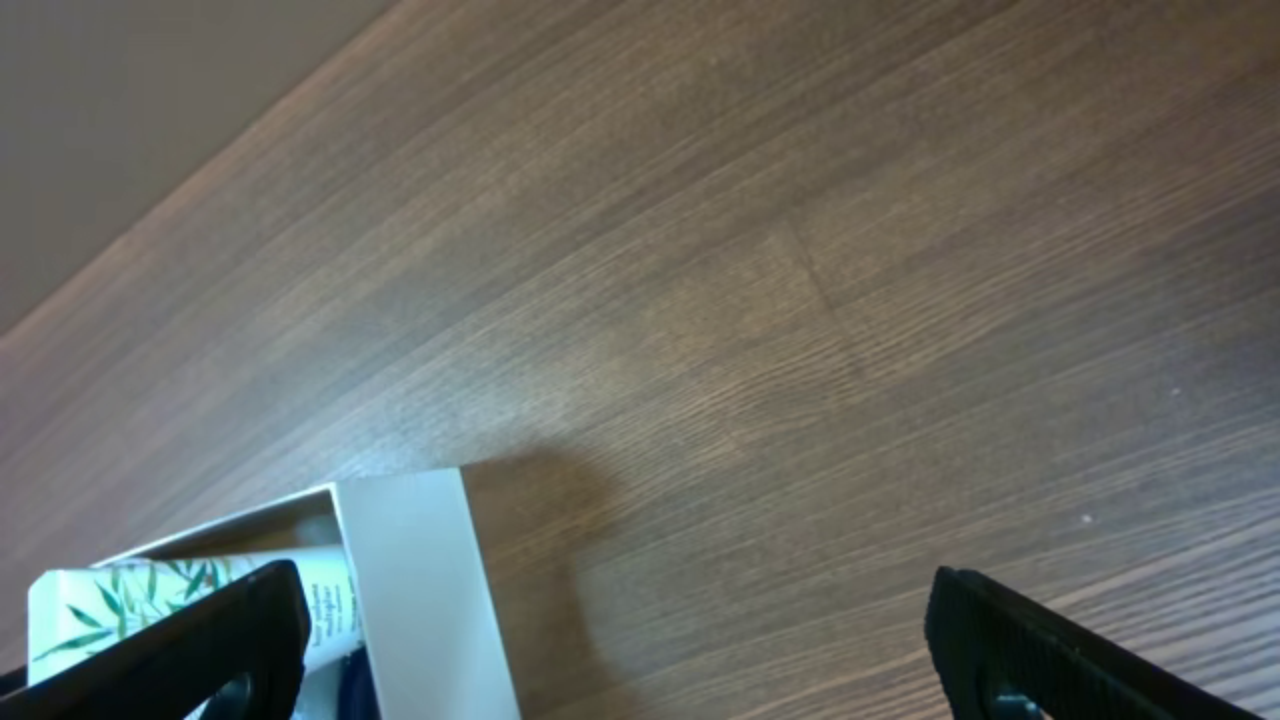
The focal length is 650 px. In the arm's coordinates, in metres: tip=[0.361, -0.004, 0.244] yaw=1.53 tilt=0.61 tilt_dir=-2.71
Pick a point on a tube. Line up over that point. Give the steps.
Tube: at (141, 603)
Going straight down, the gripper lands at: (788, 476)
Gap right in the image ≈ -0.210 m
Gap up in the image ≈ -0.039 m
Image right, in the arm's axes = (cos(yaw), sin(yaw)) = (cos(1.53), sin(1.53)) = (0.041, 0.999)
Image up, in the arm's axes = (-sin(yaw), cos(yaw)) = (-0.999, 0.041)
Move = gap right × image right + gap up × image up = -0.210 × (0.041, 0.999) + (-0.039) × (-0.999, 0.041) = (0.030, -0.211) m
Goal = tip + move = (0.361, -0.004) + (0.030, -0.211) = (0.391, -0.215) m
Length of the move = √(0.030² + (-0.211)²) = 0.213 m
Lined up before the move (within 0.02 m)? 0.213 ≥ 0.02, so no
